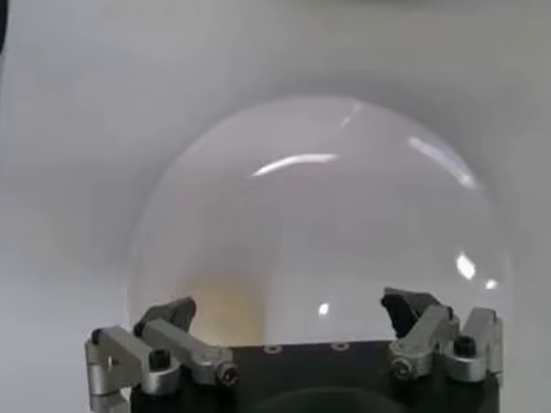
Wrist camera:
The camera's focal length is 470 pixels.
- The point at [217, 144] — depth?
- About 38.4 centimetres.
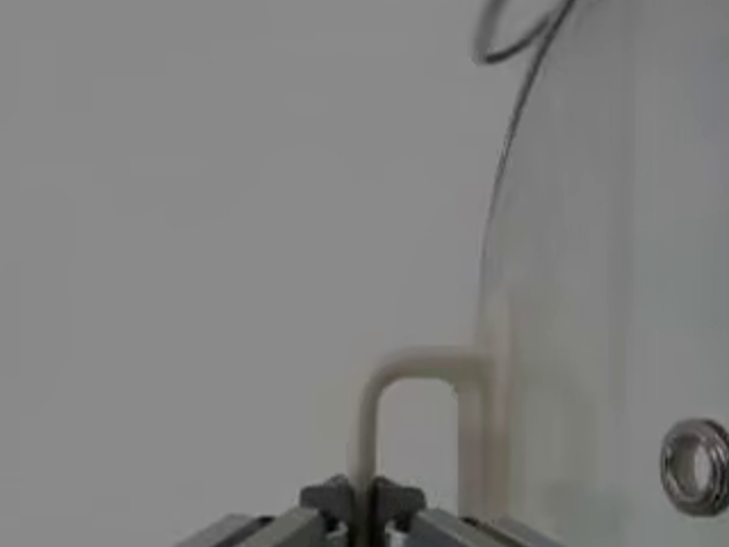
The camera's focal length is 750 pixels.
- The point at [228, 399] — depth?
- About 54.3 centimetres.
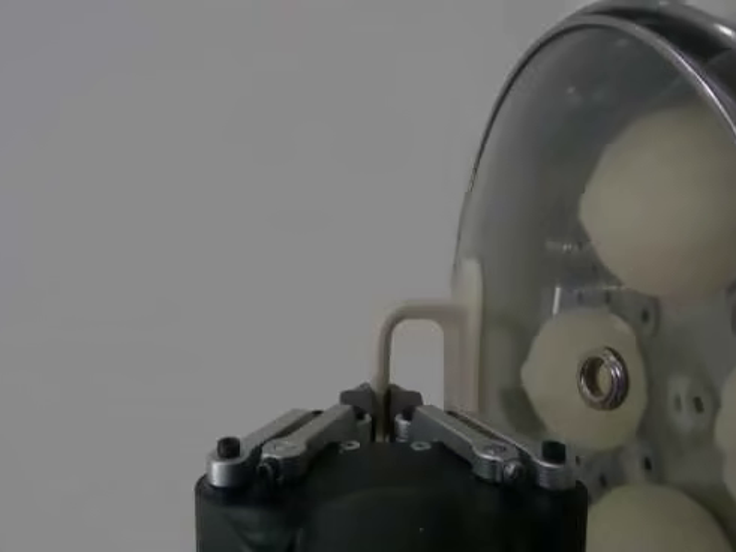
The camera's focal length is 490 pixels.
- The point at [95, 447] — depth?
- About 46.2 centimetres.
